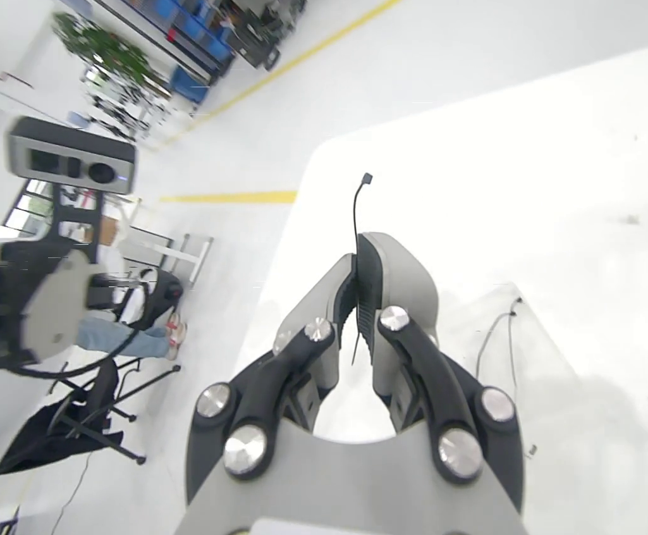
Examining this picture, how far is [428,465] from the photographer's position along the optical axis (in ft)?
0.187

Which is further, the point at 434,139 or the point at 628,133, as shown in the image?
the point at 434,139

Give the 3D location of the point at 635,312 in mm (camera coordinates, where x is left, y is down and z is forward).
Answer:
(-238, 34, 191)

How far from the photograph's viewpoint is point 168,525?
1816 mm

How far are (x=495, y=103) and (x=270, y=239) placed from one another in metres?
1.749

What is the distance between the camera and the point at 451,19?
1355 millimetres

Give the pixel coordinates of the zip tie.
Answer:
[356,217]

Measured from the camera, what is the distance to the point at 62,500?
3063 mm

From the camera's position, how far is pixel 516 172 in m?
0.282

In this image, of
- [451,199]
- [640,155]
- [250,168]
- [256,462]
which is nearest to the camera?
[256,462]

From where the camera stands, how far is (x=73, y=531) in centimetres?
266.2

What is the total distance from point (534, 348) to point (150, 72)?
6068 mm

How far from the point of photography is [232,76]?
412.5 centimetres

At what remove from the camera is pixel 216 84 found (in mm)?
4618

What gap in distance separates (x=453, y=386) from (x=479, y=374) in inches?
9.16

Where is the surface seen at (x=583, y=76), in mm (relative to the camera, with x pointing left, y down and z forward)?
(-277, -204, 257)

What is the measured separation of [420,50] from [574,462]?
6.222 feet

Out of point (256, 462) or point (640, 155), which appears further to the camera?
point (640, 155)
